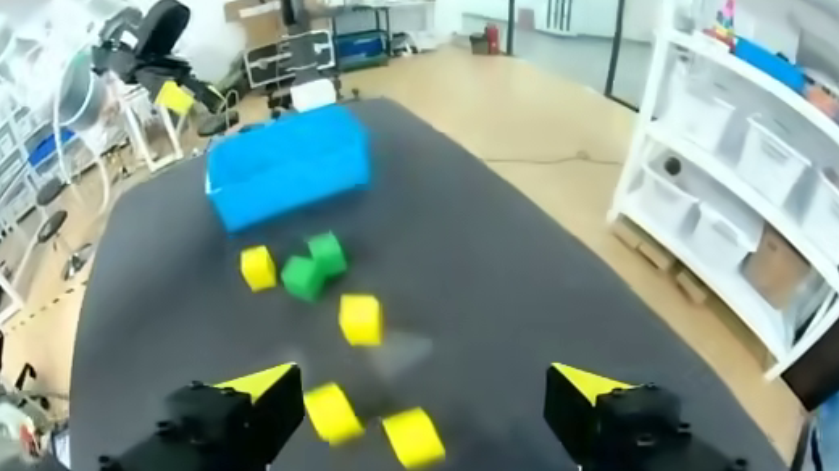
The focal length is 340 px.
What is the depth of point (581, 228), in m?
1.446
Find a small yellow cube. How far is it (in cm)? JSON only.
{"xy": [255, 260], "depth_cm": 33.3}
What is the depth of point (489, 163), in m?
1.814
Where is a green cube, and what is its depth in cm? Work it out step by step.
Location: (326, 252)
Edge pixels: (319, 236), (338, 274)
Size in the image = √((338 - 319)² + (274 - 236)²) = 42 px
True size ≈ 4.6 cm
Depth = focal length × true size / size in the image = 340 × 4.6 / 42 = 37.2 cm
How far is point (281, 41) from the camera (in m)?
2.479
